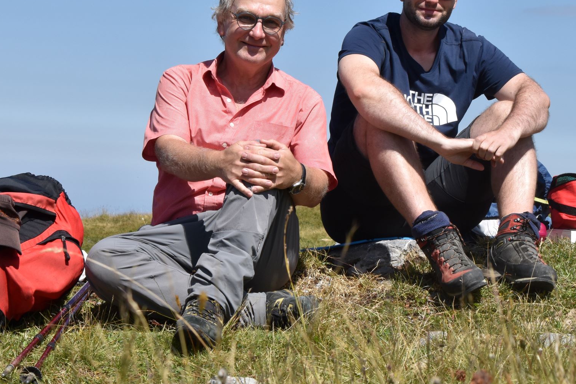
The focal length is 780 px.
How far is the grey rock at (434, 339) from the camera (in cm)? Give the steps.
Edges: (419, 339), (446, 339)
Actual size: about 13.1 cm
Apparent size = 446 - 419 = 27 px
Depth = focal length * actual size / apparent size = 780 * 13.1 / 27 = 378.4 cm
